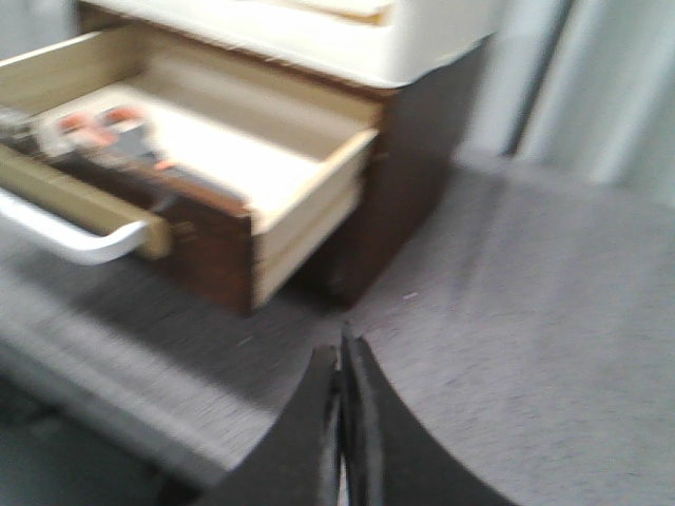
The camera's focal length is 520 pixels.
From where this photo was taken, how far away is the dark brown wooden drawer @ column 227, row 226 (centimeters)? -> 28.2 centimeters.
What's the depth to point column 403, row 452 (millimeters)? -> It's roughly 71 millimeters from the lens.
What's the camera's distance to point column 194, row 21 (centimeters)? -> Close to 42.9 centimeters.
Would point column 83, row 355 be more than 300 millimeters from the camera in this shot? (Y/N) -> Y.
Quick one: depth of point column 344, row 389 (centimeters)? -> Roughly 9.2 centimeters.
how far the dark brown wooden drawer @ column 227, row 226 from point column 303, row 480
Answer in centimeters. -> 22.7 centimeters
